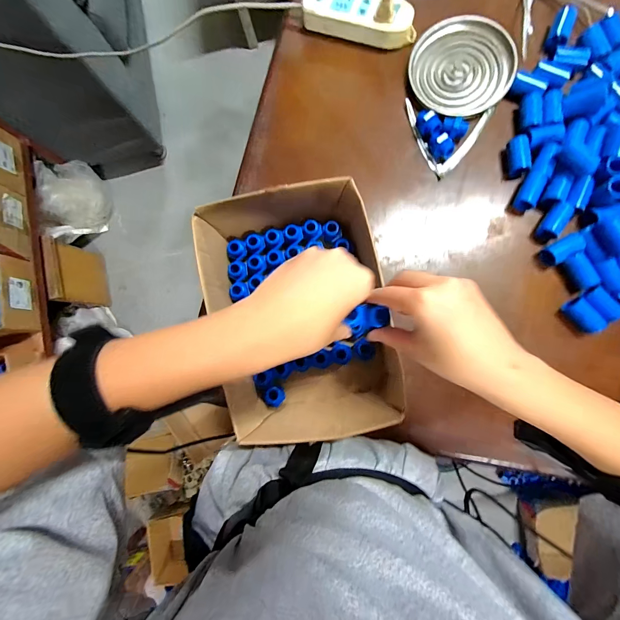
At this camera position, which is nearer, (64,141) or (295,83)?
(295,83)

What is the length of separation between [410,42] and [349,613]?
2.158 ft

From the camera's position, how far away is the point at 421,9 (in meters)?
0.477

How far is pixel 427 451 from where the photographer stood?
0.418 metres

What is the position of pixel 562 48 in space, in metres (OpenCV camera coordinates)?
(0.348, -0.360, 0.427)

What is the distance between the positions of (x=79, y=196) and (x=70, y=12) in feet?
2.035

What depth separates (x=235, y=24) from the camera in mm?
1195

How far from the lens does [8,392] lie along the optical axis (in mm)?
149

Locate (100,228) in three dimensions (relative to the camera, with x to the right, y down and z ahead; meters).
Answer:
(-0.886, -0.344, 1.312)

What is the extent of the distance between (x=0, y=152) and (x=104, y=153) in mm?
374

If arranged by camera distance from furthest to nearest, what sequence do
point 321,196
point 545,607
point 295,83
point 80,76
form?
1. point 80,76
2. point 295,83
3. point 321,196
4. point 545,607

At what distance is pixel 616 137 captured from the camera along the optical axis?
0.405m

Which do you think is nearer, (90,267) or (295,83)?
(295,83)

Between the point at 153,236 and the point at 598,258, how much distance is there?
1.506 m

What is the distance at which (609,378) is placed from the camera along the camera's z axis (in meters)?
0.416

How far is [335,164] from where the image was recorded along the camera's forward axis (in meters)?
0.472

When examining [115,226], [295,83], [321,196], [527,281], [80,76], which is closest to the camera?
[321,196]

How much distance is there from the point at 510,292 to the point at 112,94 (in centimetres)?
125.5

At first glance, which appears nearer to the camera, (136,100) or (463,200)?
(463,200)

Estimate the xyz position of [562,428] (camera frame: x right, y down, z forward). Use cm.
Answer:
(16.4, 7.7, 20.2)

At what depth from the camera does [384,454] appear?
1.200ft

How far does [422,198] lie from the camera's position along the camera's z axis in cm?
45.7

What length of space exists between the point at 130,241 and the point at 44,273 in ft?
1.445
